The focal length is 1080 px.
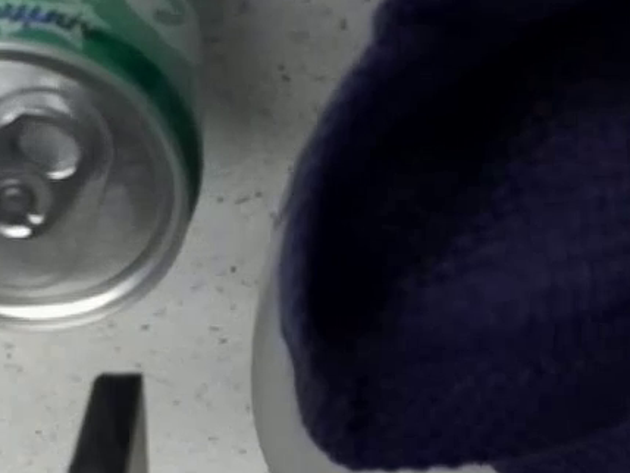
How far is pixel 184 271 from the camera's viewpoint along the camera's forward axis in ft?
0.992

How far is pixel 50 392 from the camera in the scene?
0.328 meters

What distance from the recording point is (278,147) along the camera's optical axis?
280mm

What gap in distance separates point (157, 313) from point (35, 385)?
1.93 inches

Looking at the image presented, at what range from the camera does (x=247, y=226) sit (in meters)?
0.294

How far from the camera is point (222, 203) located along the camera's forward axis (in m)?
0.289

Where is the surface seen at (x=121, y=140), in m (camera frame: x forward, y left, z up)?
(0.160, 0.029, 0.014)

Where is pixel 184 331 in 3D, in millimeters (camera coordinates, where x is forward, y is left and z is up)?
(316, 39, -28)

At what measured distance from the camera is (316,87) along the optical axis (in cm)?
27.0

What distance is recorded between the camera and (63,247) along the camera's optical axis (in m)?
0.168

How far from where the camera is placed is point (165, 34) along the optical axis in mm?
169

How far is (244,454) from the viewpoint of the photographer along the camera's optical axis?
0.349 m

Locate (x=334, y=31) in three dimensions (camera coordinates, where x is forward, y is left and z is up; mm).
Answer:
(262, -4, 49)
